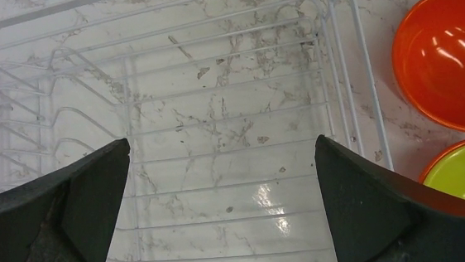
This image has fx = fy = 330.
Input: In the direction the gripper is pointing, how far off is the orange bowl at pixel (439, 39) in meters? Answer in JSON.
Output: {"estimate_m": 0.128}
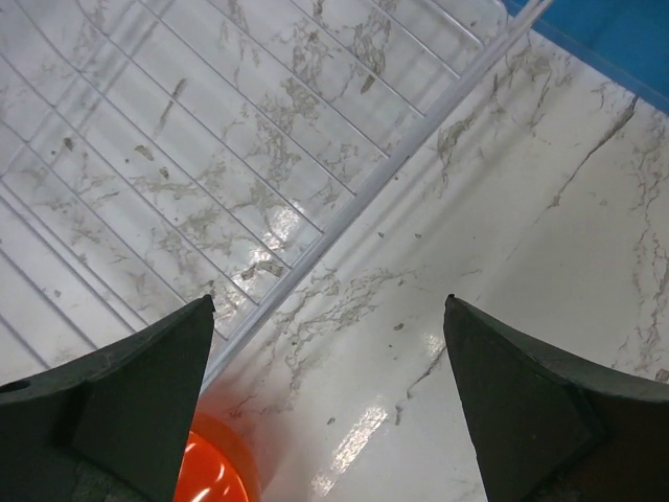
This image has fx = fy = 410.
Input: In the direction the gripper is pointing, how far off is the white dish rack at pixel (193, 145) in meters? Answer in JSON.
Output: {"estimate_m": 0.156}
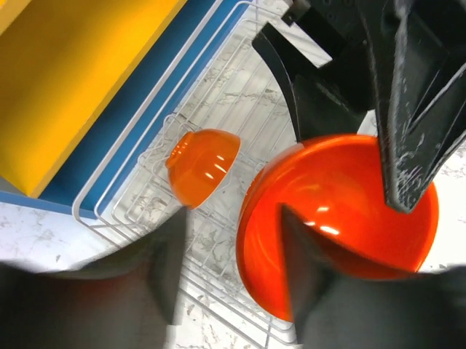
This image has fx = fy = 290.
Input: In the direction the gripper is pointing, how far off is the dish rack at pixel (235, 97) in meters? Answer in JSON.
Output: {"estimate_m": 0.325}
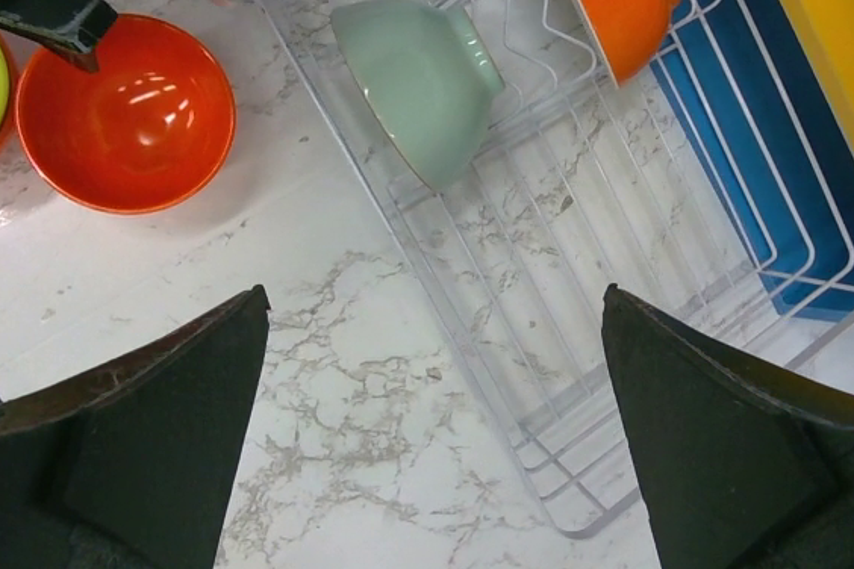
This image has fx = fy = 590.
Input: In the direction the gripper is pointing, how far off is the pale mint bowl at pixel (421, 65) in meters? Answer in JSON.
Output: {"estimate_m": 0.177}
